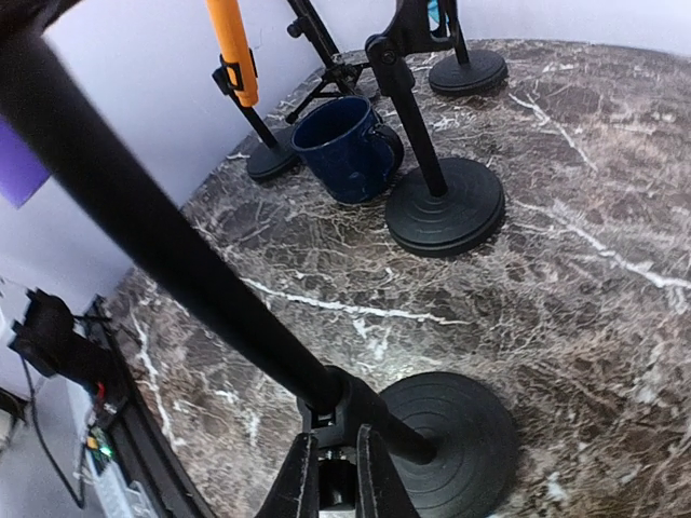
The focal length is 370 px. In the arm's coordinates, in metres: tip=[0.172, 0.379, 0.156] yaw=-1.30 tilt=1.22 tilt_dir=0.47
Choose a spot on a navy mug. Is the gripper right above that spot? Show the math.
Navy mug: at (349, 148)
Going straight down, the gripper lands at: (445, 482)
Gap right in the picture ≈ -0.024 m
Gap up in the picture ≈ 0.270 m
Picture right, in the arm's axes = (cos(yaw), sin(yaw)) = (cos(-1.30), sin(-1.30)) = (0.267, -0.964)
Picture up, in the arm's axes = (-sin(yaw), cos(yaw)) = (0.964, 0.267)
Move = gap right · picture right + gap up · picture up = -0.024 · (0.267, -0.964) + 0.270 · (0.964, 0.267) = (0.254, 0.095) m
Goal = tip + move = (0.172, 0.379) + (0.254, 0.095) = (0.426, 0.474) m
Distance to move = √(0.254² + 0.095²) = 0.271 m
Lined up (within 0.02 m)? 0.271 ≥ 0.02, so no
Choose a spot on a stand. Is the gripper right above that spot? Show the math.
Stand: at (445, 209)
Going straight down, the gripper lands at: (445, 482)
Gap right in the picture ≈ 0.038 m
Gap up in the picture ≈ 0.204 m
Picture right, in the arm's axes = (cos(yaw), sin(yaw)) = (cos(-1.30), sin(-1.30)) = (0.267, -0.964)
Picture up, in the arm's axes = (-sin(yaw), cos(yaw)) = (0.964, 0.267)
Move = gap right · picture right + gap up · picture up = 0.038 · (0.267, -0.964) + 0.204 · (0.964, 0.267) = (0.207, 0.018) m
Goal = tip + move = (0.172, 0.379) + (0.207, 0.018) = (0.379, 0.397) m
Distance to move = √(0.207² + 0.018²) = 0.208 m
Lined up (within 0.02 m)? 0.208 ≥ 0.02, so no
